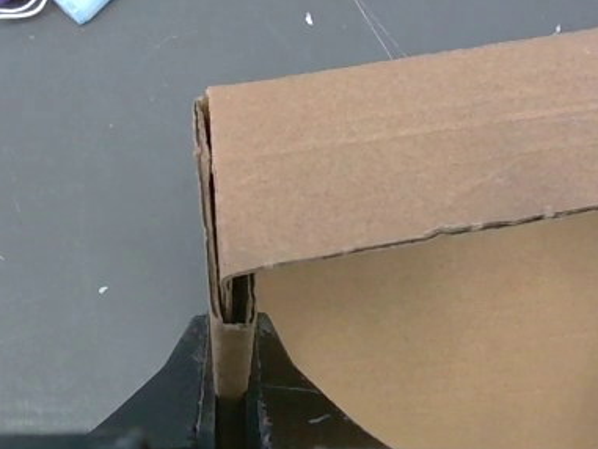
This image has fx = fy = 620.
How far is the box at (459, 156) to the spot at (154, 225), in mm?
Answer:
around 191 mm
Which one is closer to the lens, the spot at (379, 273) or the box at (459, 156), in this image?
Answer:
the box at (459, 156)
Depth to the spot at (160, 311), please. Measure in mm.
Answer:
around 262 mm
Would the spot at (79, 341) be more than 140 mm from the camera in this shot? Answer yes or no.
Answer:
yes
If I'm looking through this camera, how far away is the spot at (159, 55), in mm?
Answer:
around 294 mm
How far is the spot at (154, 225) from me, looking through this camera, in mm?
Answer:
around 272 mm
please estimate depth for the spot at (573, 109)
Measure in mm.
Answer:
around 110 mm
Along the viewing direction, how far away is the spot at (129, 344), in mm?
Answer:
around 258 mm
